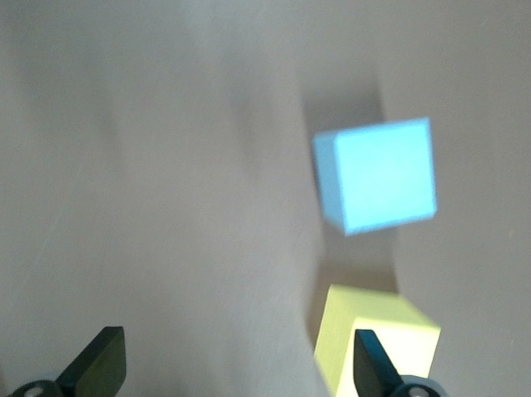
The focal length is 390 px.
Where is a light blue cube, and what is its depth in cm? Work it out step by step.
Location: (375, 169)
Edge pixels: (370, 126), (385, 227)
Size in the image = sqrt((385 - 370)^2 + (227 - 126)^2) = 102 px
Actual size: about 6.4 cm
Depth = focal length * actual size / size in the image = 390 * 6.4 / 102 = 24.5 cm
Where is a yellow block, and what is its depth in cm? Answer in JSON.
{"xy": [408, 335], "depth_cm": 25.8}
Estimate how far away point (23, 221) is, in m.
0.278
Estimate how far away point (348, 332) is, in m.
0.260
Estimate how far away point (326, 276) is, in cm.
31.0
